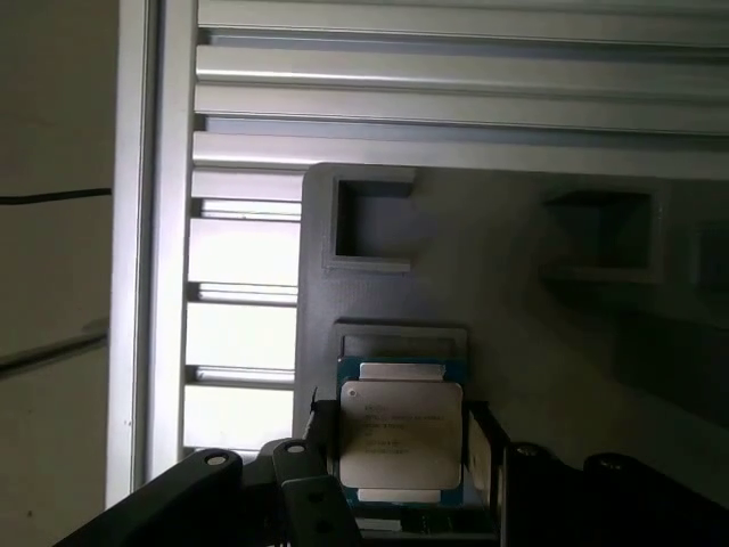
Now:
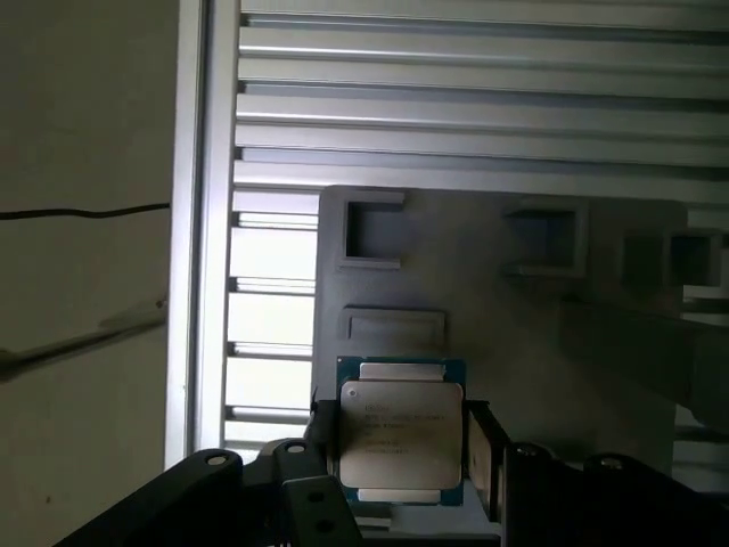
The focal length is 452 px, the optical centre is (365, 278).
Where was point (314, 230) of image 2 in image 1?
[297, 222]
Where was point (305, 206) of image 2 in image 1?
[286, 191]
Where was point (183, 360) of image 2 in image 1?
[130, 389]
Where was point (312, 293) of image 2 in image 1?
[294, 302]
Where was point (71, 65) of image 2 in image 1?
[54, 53]
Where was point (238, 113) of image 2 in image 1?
[199, 70]
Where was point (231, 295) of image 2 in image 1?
[191, 305]
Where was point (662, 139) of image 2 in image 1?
out of view
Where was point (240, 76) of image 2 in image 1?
[203, 23]
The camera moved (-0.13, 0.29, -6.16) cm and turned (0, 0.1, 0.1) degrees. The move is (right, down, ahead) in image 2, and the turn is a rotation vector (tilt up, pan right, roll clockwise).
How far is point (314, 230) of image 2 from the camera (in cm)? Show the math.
Same point in image 1: (297, 222)
Lens distortion: small
With the camera's turn undone = (297, 222) rotated by (0, -0.1, -0.1) degrees = (296, 222)
Parallax in x = 296 - 314 = -18 px
Pixels from centre = 296 - 365 = -69 px
Depth = (focal length × move right - pixels from centre × move ahead) / parallax = (452 × (-0.13) - (-69) × (-6.16)) / (-18) = (-58.76 - 425.04) / (-18) = -483.8 / (-18) = 26.9 cm
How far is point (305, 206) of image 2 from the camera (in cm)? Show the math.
Same point in image 1: (286, 191)
Lens distortion: small
With the camera's turn undone = (286, 191) rotated by (0, -0.1, -0.1) degrees = (285, 191)
Parallax in x = 285 - 305 = -20 px
Pixels from centre = 285 - 365 = -80 px
Depth = (focal length × move right - pixels from centre × move ahead) / parallax = (452 × (-0.13) - (-80) × (-6.16)) / (-20) = (-58.76 - 492.8) / (-20) = -551.56 / (-20) = 27.6 cm
